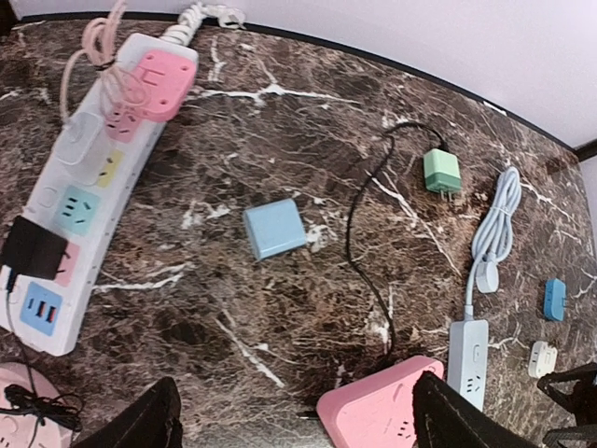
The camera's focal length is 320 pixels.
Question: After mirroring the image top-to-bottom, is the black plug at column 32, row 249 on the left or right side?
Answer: left

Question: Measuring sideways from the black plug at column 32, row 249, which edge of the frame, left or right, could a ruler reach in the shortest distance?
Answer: left

